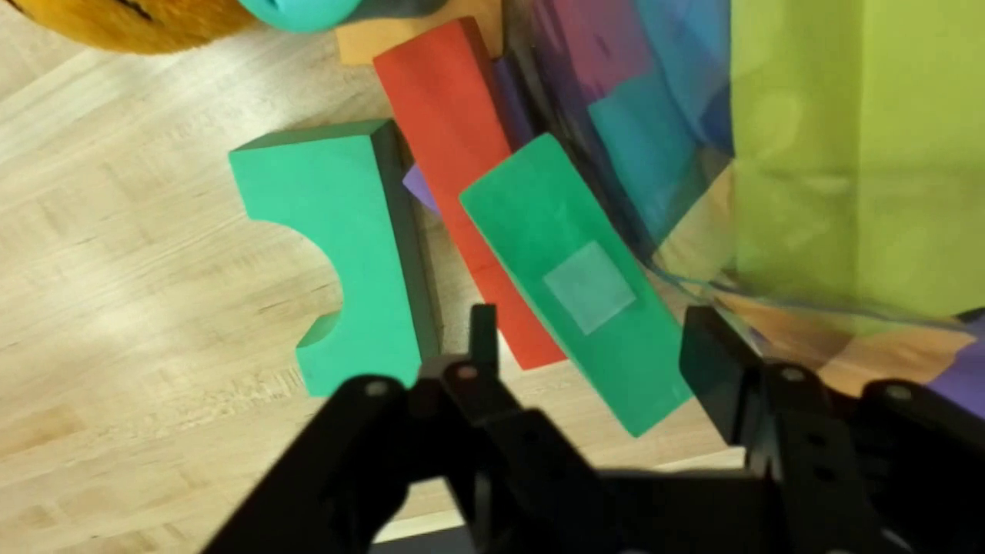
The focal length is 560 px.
- What's the overall length of the green triangle at (539, 208)? Roughly is fine.
- 10 cm
- Give your best guess for how wide the green triangle at (539, 208) is. Roughly is fine.
- 4 cm
- Order the red block at (455, 145) and the green arch at (355, 253) by distance to the camera: which is closest?
- the red block
- Estimate the distance from the camera to the green triangle at (539, 208). Roughly is fine.
- 18 cm
